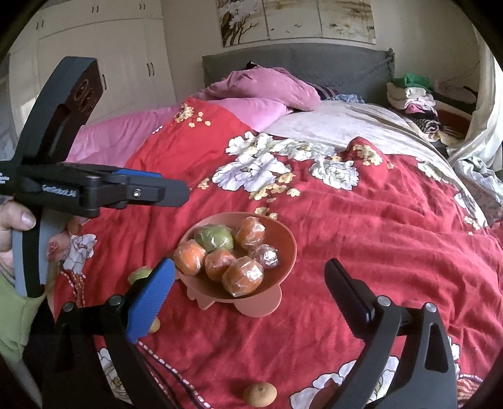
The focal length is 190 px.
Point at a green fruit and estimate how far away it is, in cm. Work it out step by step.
Location: (212, 238)
Opposite edges: (195, 240), (232, 237)
Apparent size = √((232 − 195)² + (240 − 237)²) = 37 px
True size ≈ 4.7 cm
Depth = focal length × true size ÷ apparent size = 190 × 4.7 ÷ 37 = 24.1 cm
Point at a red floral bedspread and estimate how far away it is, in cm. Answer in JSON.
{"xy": [388, 216], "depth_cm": 24.3}
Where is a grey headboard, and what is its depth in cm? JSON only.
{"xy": [353, 70], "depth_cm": 129.0}
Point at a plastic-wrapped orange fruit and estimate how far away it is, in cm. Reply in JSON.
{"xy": [189, 254], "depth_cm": 20.9}
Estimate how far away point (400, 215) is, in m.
0.233
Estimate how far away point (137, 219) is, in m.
0.326
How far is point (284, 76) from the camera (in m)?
0.823
